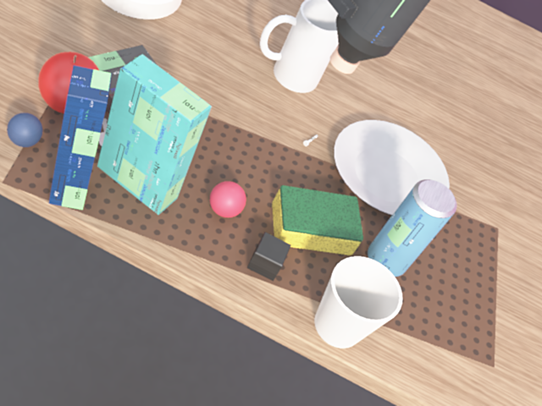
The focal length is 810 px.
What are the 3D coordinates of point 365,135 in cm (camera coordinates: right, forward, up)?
(12.9, 110.7, 9.2)

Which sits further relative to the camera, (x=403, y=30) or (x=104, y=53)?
(x=104, y=53)

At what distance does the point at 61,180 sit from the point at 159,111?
5.35 inches

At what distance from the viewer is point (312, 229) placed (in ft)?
3.10

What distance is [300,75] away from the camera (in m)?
1.11

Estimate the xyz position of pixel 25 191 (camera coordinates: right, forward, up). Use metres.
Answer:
(-0.275, 0.894, 0.013)

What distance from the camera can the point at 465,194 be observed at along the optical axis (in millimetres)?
1119

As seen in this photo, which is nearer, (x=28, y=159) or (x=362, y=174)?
(x=28, y=159)

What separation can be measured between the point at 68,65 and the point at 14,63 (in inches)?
4.40

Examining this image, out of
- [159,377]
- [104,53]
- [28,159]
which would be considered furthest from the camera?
[159,377]

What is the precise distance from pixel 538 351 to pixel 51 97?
2.163 ft

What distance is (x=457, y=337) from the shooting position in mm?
964

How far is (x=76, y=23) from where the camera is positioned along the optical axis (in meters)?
1.08

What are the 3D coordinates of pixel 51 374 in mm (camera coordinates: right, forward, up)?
(-436, 1582, -340)

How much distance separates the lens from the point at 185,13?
3.813ft

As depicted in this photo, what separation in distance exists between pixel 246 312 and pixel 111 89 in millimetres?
326

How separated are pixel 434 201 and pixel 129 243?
0.34 meters

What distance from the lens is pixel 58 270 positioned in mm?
1725

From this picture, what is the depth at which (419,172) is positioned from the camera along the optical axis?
110.6 cm

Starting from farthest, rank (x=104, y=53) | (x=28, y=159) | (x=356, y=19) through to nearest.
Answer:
(x=104, y=53)
(x=28, y=159)
(x=356, y=19)

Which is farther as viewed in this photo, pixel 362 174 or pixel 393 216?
pixel 362 174

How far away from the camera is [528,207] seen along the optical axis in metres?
1.14

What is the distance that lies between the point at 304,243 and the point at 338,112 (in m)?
0.26
